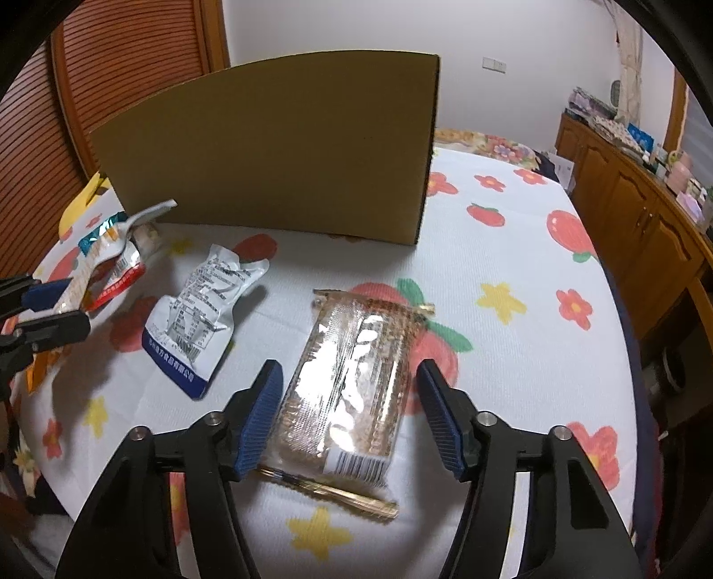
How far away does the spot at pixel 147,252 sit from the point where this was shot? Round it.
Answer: About 18 centimetres.
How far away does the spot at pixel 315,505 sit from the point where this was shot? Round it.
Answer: About 9 centimetres.
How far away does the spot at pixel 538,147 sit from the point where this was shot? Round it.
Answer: About 152 centimetres.
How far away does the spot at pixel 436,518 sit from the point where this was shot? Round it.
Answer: About 8 centimetres.
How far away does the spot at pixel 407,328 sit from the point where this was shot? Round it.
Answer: About 12 centimetres.
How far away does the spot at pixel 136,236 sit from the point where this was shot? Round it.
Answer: About 19 centimetres.
